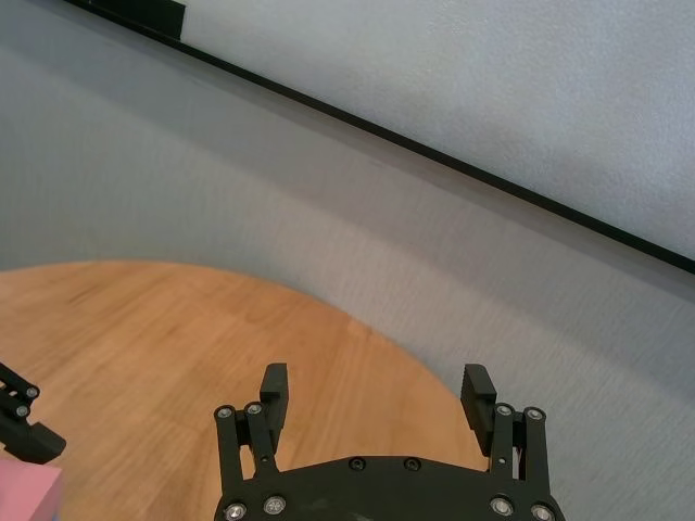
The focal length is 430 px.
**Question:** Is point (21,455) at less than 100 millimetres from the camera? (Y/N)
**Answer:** N

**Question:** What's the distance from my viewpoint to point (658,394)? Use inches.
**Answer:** Point (658,394) sits about 18 inches away.

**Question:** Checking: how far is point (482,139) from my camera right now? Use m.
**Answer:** 0.44 metres or so.

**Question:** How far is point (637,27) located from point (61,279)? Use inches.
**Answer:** The distance is about 24 inches.

